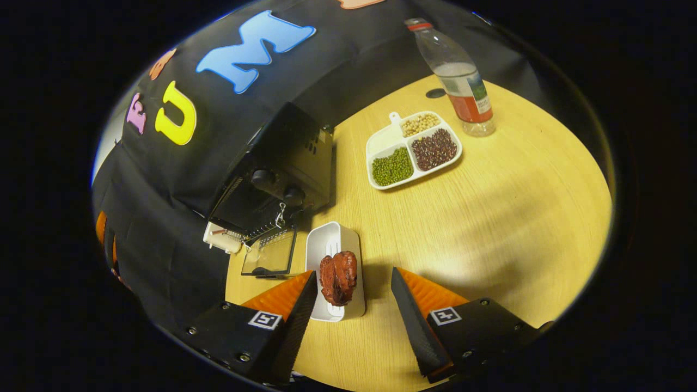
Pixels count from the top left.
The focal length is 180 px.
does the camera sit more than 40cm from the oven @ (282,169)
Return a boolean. false
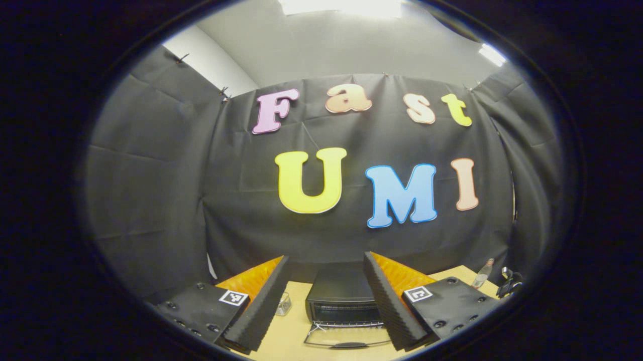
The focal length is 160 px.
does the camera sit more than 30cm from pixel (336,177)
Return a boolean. true
